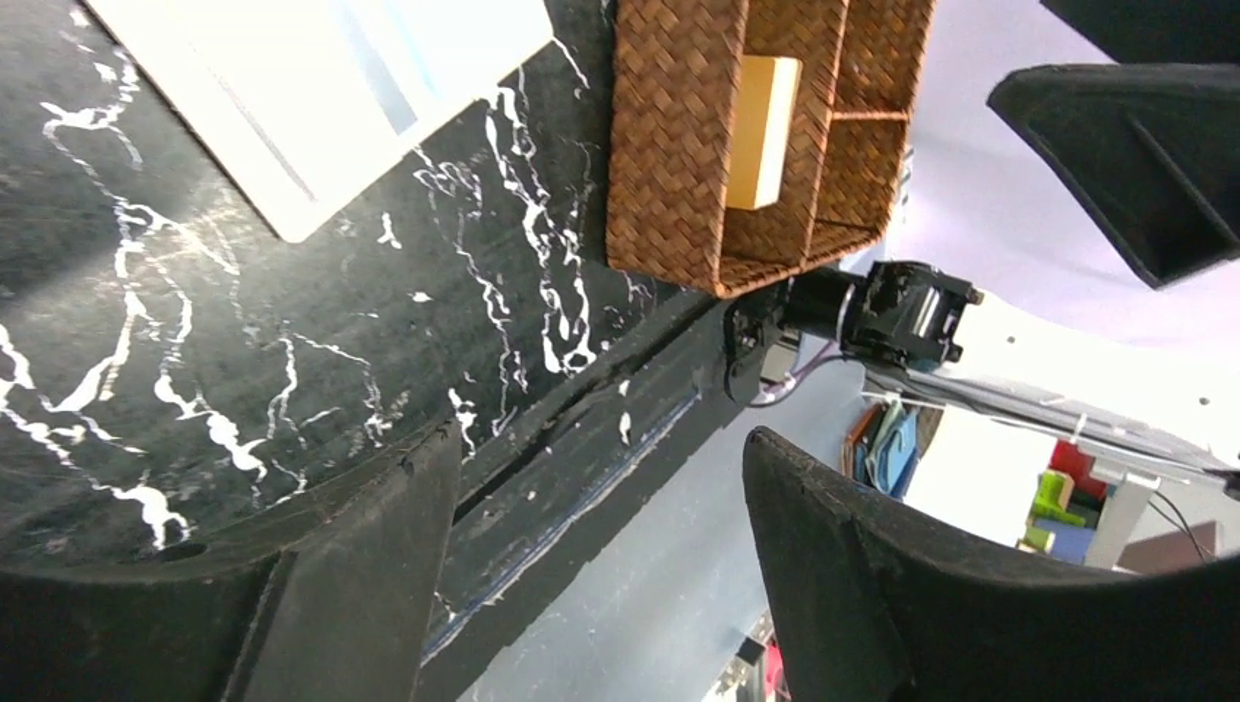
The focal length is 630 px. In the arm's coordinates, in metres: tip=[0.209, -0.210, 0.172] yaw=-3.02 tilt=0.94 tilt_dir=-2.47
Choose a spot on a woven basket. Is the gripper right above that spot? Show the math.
Woven basket: at (717, 249)
Where the gripper would land: (288, 288)
Error right in the picture: about 0.182 m
Error up in the picture: about -0.009 m, after correcting for the viewing angle (in raw pixels, the point is above the landing spot)
Picture right, in the arm's axes = (cos(yaw), sin(yaw)) = (cos(-3.02), sin(-3.02)) = (-0.993, -0.121)
Picture up, in the arm's axes = (-sin(yaw), cos(yaw)) = (0.121, -0.993)
Move = error right * picture right + error up * picture up = 0.182 * (-0.993, -0.121) + (-0.009) * (0.121, -0.993) = (-0.182, -0.013) m
Goal = tip + move = (0.209, -0.210) + (-0.182, -0.013) = (0.027, -0.223) m
Distance to move = sqrt((-0.182)^2 + (-0.013)^2) = 0.182 m
Lined up (within 0.02 m)? 0.182 >= 0.02, so no
